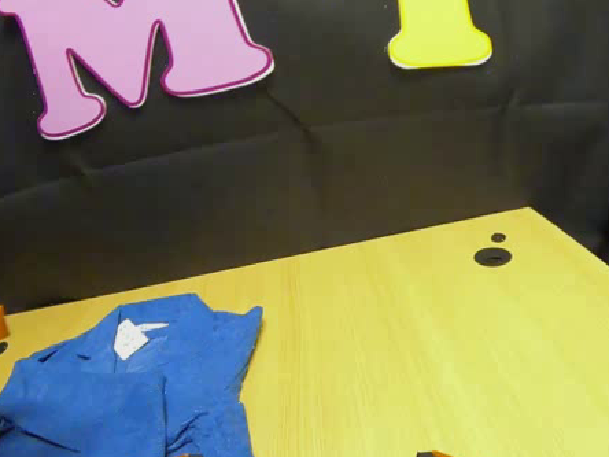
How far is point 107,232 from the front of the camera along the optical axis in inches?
26.77

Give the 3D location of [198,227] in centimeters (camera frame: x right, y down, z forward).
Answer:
(-16.9, -0.4, 69.1)

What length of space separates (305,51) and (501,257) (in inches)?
16.40

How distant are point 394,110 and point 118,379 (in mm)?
547

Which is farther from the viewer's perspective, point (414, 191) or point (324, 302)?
point (414, 191)

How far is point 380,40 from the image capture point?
21.48 inches

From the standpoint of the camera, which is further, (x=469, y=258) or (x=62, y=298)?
(x=62, y=298)

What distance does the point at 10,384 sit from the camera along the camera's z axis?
464 millimetres

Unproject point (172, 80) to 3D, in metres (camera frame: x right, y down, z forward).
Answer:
(-0.176, -0.234, 0.555)

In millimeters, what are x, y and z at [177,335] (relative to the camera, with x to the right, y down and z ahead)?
(-171, 161, 558)

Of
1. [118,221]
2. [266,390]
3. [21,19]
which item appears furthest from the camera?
[118,221]

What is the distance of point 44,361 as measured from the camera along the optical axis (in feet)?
1.832

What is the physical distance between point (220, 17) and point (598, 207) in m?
0.735

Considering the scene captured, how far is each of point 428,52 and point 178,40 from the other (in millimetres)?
336

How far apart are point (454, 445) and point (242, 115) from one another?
1.706 ft

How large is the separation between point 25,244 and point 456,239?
0.730 meters

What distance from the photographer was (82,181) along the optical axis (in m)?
0.626

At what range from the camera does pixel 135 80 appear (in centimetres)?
54.9

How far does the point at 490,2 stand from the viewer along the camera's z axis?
1.679 ft

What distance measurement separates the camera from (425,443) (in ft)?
1.024

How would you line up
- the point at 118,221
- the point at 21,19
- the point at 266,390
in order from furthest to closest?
1. the point at 118,221
2. the point at 21,19
3. the point at 266,390

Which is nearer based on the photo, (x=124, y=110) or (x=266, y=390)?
(x=266, y=390)

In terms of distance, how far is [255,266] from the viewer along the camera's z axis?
0.731 meters
